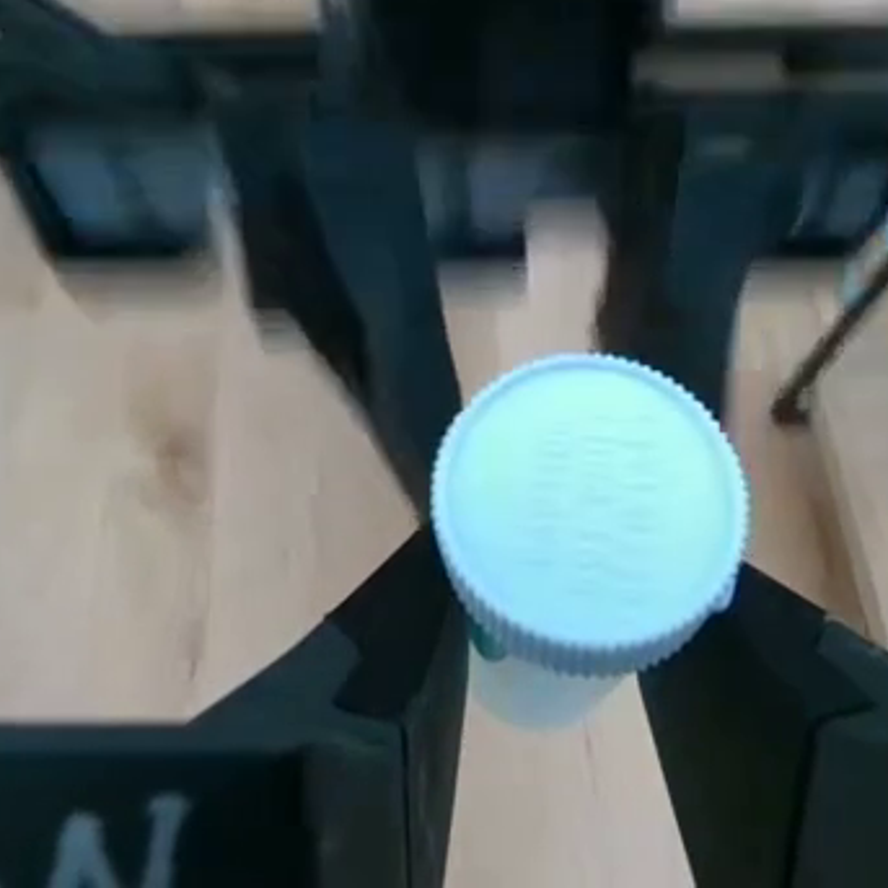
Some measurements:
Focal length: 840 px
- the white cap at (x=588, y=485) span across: 27 millimetres
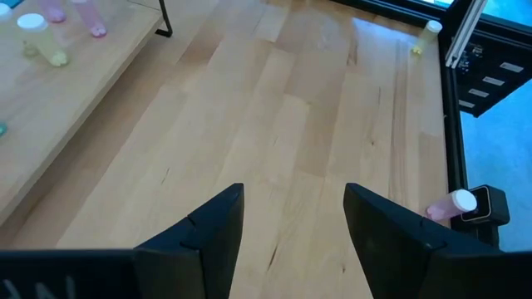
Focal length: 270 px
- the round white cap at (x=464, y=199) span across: 28 millimetres
